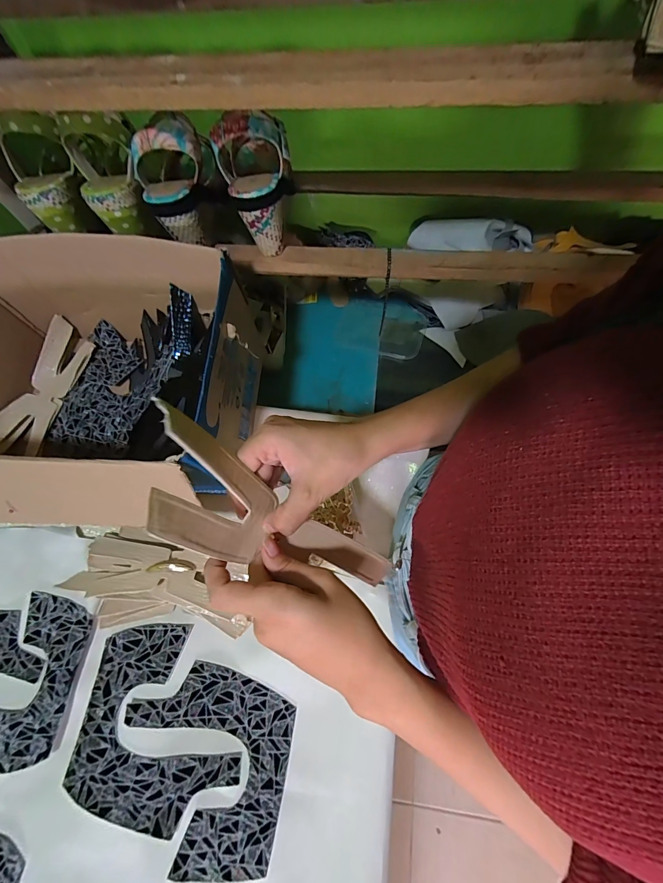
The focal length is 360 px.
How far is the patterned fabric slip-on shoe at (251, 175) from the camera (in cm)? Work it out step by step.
Opposite edges: (235, 110), (280, 253)
Actual size parallel to the image plane: about 18.2 cm
Size in the image = sqrt((280 - 235)^2 + (253 - 110)^2) = 150 px
Distance = focal length * actual size / size in the image = 360 * 18.2 / 150 = 43.7 cm
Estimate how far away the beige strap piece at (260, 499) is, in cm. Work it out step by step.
Opposite edges: (152, 397), (390, 569)
Actual size parallel to the image plane: about 22.0 cm
Size in the image = sqrt((390 - 152)^2 + (569 - 397)^2) = 294 px
Distance = focal length * actual size / size in the image = 360 * 22.0 / 294 = 26.9 cm
